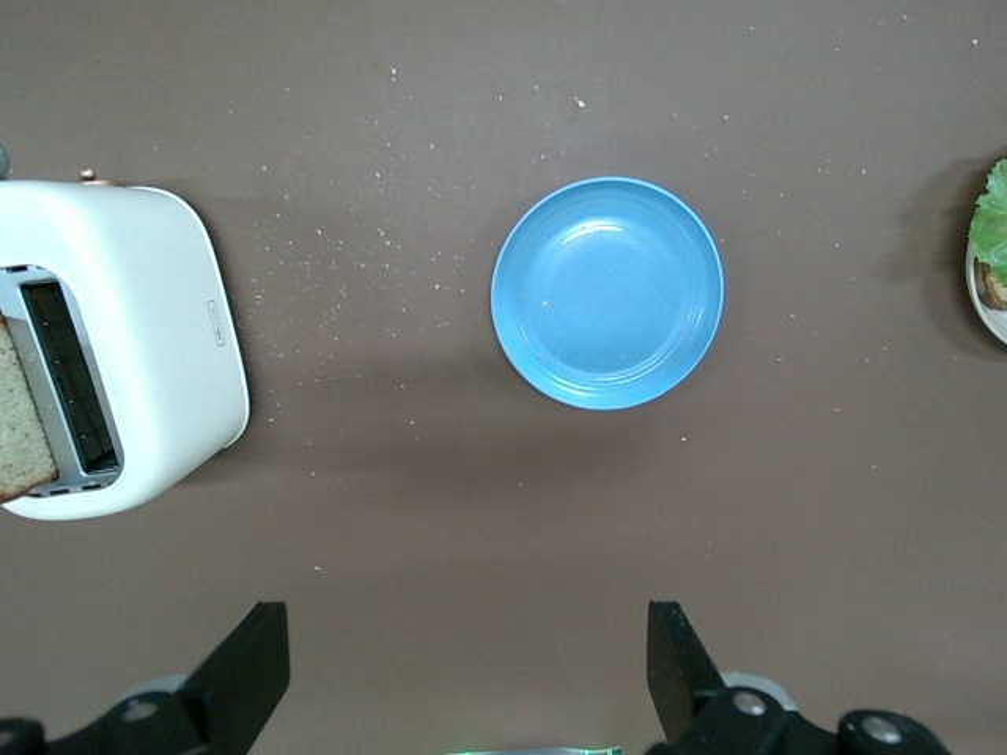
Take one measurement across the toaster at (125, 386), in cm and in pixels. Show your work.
Real size ≈ 22.4 cm
Edges: (121, 186), (128, 507)
Size in the image = √((128 - 121)² + (507 - 186)²) = 321 px
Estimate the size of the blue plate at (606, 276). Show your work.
Real size ≈ 19.7 cm
Edges: (491, 293), (722, 293)
Size in the image = 722 - 491 = 231 px
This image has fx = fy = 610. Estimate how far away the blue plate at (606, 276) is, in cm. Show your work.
Distance = focal length · real size / size in the image = 610 · 19.7 / 231 = 52.0 cm
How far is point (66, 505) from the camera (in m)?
0.41
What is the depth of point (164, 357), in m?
0.42
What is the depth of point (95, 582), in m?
0.60
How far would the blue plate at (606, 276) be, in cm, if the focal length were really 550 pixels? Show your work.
Distance = focal length · real size / size in the image = 550 · 19.7 / 231 = 46.9 cm
